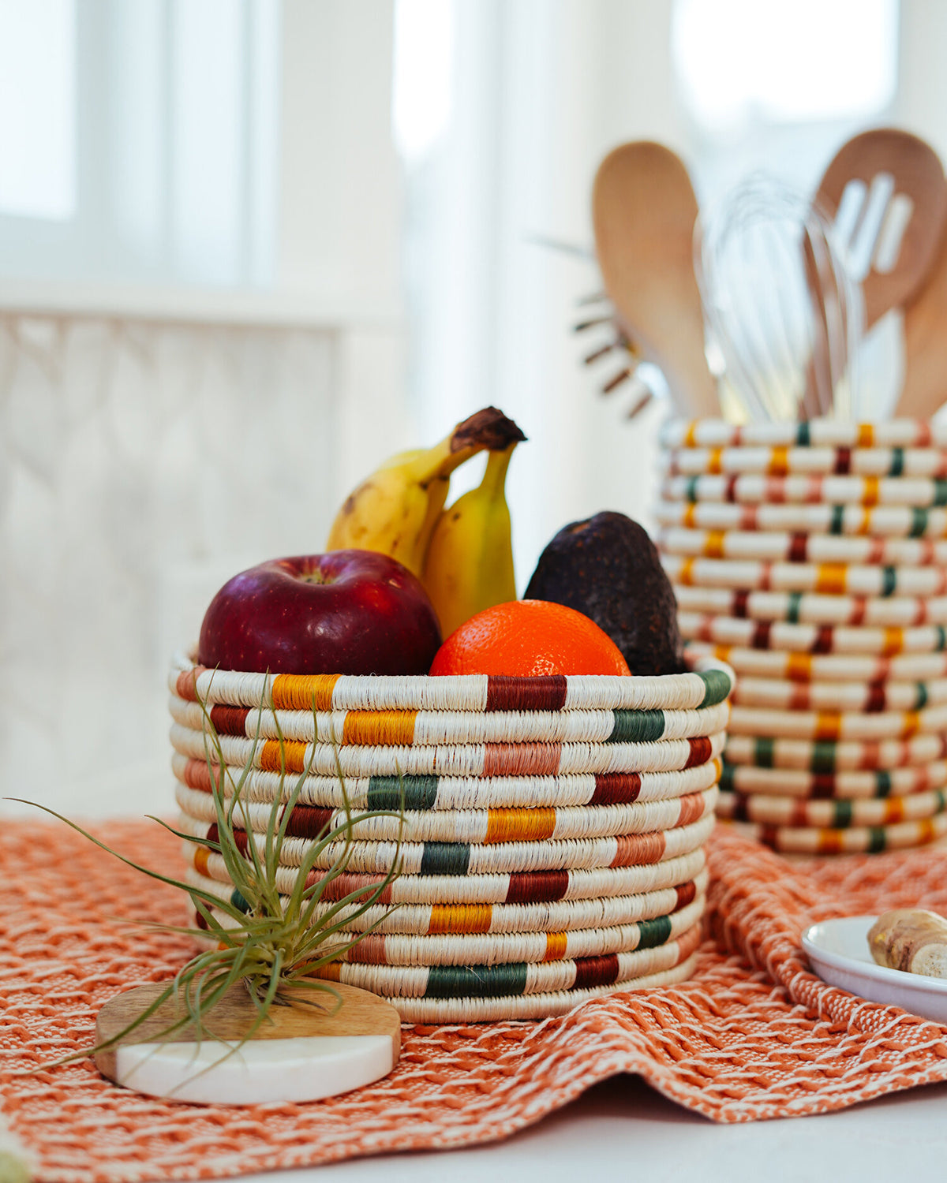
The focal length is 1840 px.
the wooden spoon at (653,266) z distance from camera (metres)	0.87
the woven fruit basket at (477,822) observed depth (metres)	0.60
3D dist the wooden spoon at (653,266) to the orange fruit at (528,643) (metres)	0.30
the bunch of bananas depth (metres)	0.76
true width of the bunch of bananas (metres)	0.09
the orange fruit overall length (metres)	0.06
